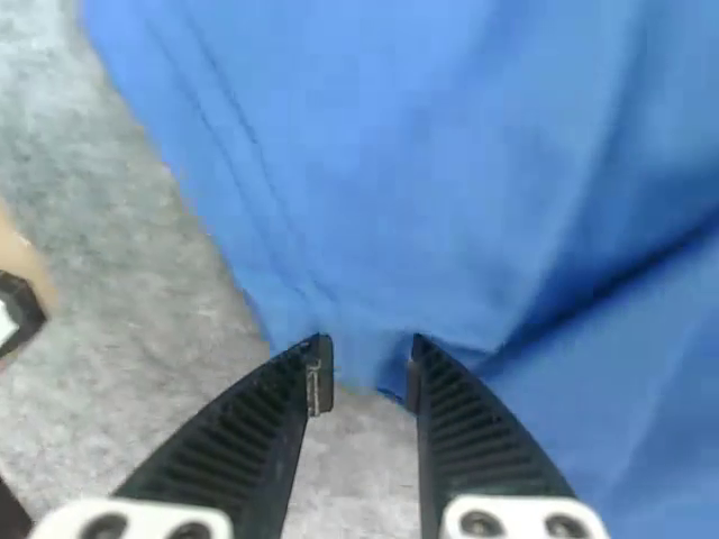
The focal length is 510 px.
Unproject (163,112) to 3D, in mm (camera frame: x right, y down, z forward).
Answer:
(-44, -34, 109)

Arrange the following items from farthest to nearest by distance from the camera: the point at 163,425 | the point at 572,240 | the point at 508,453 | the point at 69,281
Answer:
the point at 163,425 > the point at 69,281 > the point at 572,240 > the point at 508,453

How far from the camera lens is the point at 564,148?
10.3cm

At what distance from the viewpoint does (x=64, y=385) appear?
155 millimetres

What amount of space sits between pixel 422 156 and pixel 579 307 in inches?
2.06

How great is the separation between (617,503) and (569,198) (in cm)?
9.1

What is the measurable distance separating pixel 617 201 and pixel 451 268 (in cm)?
3.8

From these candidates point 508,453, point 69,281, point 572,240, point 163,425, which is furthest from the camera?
point 163,425

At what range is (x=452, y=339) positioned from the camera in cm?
12.9

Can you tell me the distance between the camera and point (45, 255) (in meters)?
0.131

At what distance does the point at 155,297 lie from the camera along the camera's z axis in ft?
0.447

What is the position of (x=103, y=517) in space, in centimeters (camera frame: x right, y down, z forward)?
(-3.7, 3.5, 7.2)

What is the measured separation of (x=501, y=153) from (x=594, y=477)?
0.094 meters

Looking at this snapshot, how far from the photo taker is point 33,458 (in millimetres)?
173

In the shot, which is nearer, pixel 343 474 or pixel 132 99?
pixel 132 99

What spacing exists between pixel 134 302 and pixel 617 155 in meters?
0.123

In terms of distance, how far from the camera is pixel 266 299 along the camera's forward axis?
0.128 m

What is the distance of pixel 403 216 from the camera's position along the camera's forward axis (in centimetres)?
11.5

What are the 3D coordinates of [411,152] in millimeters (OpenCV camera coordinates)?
(9, -25, 108)

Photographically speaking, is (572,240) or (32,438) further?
(32,438)

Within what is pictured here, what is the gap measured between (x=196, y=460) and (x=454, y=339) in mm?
68

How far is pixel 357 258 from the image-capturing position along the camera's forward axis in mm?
121
